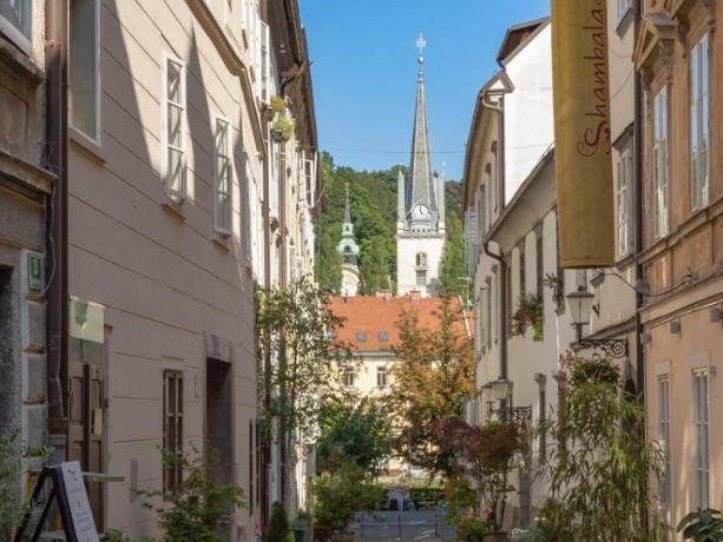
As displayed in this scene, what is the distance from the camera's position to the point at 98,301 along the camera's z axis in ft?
35.1

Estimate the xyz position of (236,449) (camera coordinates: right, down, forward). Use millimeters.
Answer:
(-1508, 2159, 17965)

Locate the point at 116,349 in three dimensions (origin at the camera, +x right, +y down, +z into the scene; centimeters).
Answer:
(-184, 59, 1128)

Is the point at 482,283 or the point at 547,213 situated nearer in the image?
the point at 547,213

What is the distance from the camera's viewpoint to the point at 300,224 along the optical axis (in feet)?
120

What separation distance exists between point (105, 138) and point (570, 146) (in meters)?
7.74

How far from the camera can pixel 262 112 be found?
22.8 metres

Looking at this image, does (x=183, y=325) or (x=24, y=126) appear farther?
(x=183, y=325)

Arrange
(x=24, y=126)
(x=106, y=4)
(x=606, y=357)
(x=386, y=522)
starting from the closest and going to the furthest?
(x=24, y=126), (x=106, y=4), (x=606, y=357), (x=386, y=522)

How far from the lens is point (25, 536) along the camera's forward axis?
25.8 ft

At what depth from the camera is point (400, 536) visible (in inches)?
1547

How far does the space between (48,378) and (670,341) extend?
8.43 meters

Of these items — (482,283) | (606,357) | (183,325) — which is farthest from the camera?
(482,283)

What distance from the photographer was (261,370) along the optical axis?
22.2 metres

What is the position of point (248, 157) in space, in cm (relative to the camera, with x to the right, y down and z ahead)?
(-153, -154, 2042)

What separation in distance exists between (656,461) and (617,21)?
20.8ft

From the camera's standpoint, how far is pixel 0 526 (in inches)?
264

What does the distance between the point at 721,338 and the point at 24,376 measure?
22.5ft

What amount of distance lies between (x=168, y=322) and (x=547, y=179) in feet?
39.6

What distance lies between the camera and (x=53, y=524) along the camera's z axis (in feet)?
28.4

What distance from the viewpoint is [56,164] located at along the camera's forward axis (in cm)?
951

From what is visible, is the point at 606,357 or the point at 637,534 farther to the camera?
the point at 606,357

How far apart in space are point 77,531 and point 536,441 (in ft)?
68.8
